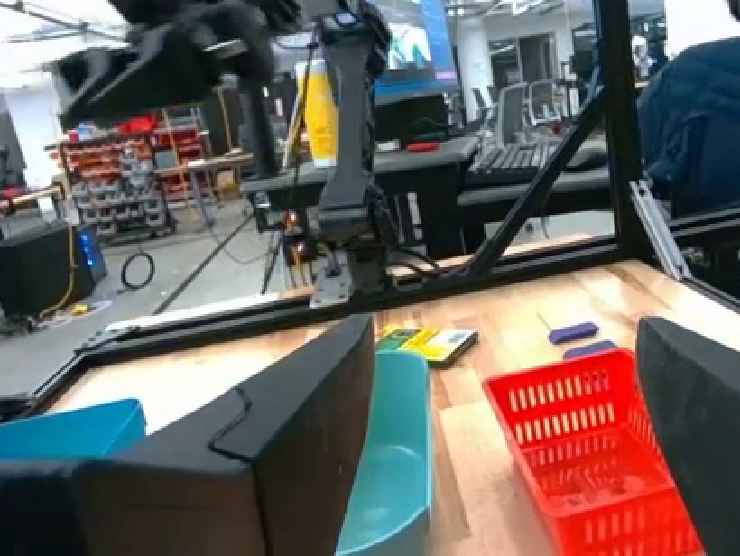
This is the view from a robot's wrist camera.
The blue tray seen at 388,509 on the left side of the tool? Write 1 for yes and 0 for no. 1
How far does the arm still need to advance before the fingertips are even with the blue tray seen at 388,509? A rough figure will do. ~0.19 m
